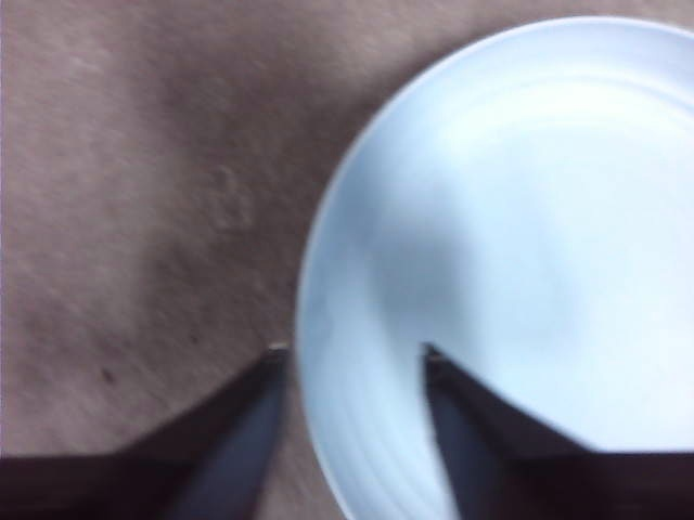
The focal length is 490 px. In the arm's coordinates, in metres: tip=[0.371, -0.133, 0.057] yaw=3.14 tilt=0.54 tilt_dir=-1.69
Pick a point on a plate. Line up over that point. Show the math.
Plate: at (504, 221)
Going straight down, the gripper lands at: (350, 371)
Error right in the image ≈ 0.056 m
Error up in the image ≈ 0.053 m
Image right, in the arm's axes = (cos(yaw), sin(yaw)) = (cos(3.14), sin(3.14)) = (-1.000, 0.002)
Image up, in the arm's axes = (-sin(yaw), cos(yaw)) = (-0.002, -1.000)
Move = error right × image right + error up × image up = 0.056 × (-1.000, 0.002) + 0.053 × (-0.002, -1.000) = (-0.056, -0.053) m
Target = tip + move = (0.371, -0.133) + (-0.056, -0.053) = (0.315, -0.186) m
Length of the move = √((-0.056)² + (-0.053)²) = 0.077 m
Lined up to begin with (within 0.02 m)? 0.077 ≥ 0.02, so no
